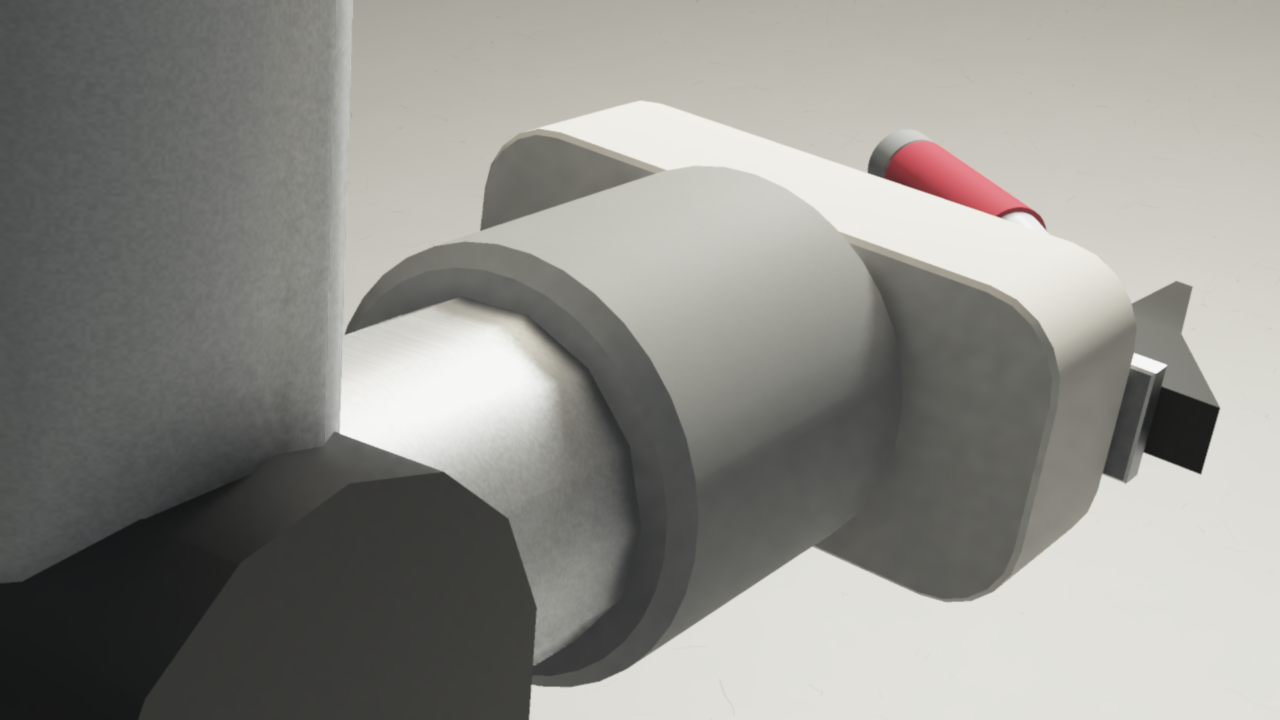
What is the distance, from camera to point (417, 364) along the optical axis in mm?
248

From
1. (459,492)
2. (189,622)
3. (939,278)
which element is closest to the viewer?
(189,622)

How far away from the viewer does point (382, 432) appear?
235 mm

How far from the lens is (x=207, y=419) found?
19.1 centimetres

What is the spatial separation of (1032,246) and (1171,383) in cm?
3.6

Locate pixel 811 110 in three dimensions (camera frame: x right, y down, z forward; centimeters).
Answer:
(11.7, -17.1, 135.3)

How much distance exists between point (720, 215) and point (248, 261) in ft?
0.39

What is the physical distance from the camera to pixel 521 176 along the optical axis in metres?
0.34

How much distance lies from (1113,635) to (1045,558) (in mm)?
60

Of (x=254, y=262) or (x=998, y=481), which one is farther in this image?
(x=998, y=481)

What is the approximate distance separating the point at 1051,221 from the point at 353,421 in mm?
1003

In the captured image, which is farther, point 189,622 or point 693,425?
point 693,425

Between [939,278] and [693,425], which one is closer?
[693,425]

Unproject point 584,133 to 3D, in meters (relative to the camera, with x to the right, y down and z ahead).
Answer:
(-0.010, -0.039, 0.339)

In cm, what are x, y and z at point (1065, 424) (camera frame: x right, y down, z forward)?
(6.5, 1.0, 30.4)

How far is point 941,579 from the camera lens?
0.32m

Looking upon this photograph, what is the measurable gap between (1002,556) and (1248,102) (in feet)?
3.62

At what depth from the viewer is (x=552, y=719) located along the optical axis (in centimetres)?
82.0

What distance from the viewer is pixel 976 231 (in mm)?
321

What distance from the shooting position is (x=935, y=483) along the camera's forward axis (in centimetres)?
31.3

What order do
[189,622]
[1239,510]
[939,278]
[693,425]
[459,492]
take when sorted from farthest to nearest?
1. [1239,510]
2. [939,278]
3. [693,425]
4. [459,492]
5. [189,622]

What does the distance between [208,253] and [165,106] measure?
0.01 metres

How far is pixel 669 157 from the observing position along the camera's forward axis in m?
0.33
